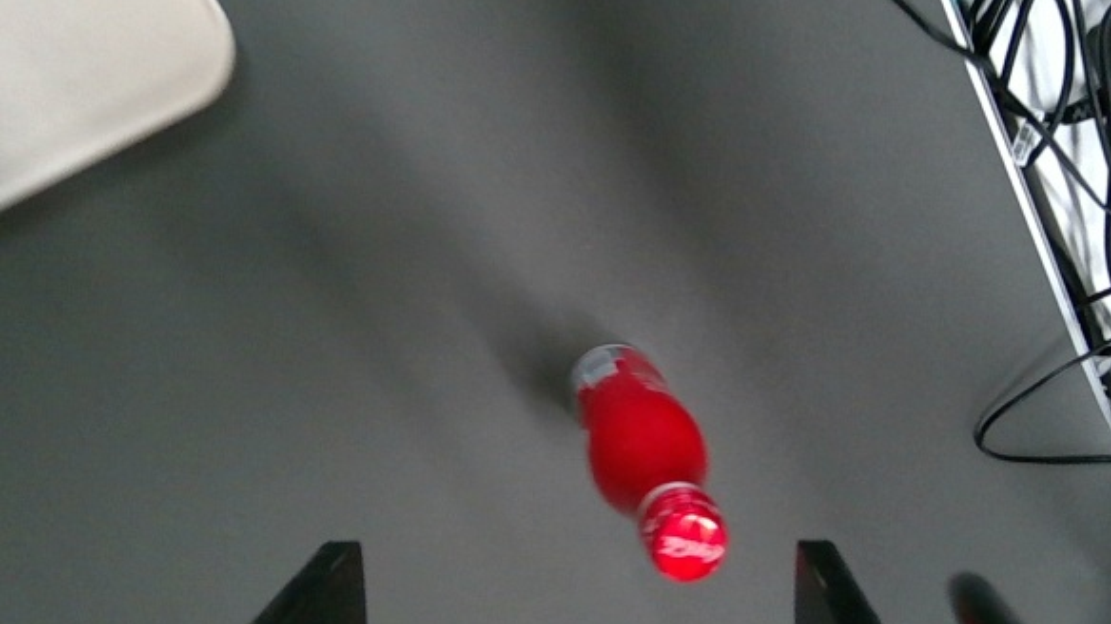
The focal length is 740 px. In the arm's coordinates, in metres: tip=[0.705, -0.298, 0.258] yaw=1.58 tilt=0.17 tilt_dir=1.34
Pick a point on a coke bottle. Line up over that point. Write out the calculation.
Coke bottle: at (643, 457)
Where the gripper would land: (525, 326)
Error right in the picture ≈ 0.039 m
Error up in the picture ≈ -0.028 m
Picture right, in the arm's axes = (cos(yaw), sin(yaw)) = (cos(1.58), sin(1.58)) = (-0.009, 1.000)
Picture up, in the arm's axes = (-sin(yaw), cos(yaw)) = (-1.000, -0.009)
Move = error right × picture right + error up × picture up = 0.039 × (-0.009, 1.000) + (-0.028) × (-1.000, -0.009) = (0.028, 0.039) m
Goal = tip + move = (0.705, -0.298) + (0.028, 0.039) = (0.733, -0.259) m
Length of the move = √(0.028² + 0.039²) = 0.048 m
Lined up before the move (within 0.02 m)? 0.048 ≥ 0.02, so no
